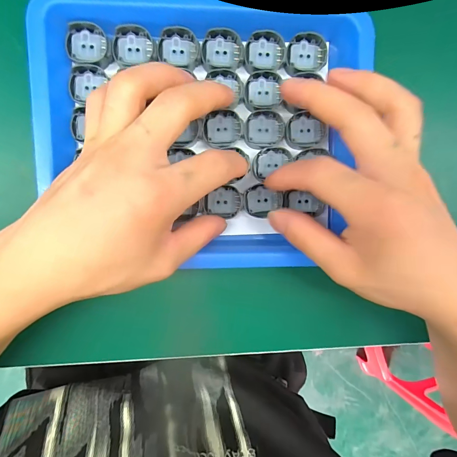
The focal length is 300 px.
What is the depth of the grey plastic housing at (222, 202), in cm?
21.4
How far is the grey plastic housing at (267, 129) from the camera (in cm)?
21.0
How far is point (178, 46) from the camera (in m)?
0.197
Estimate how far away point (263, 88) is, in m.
0.205
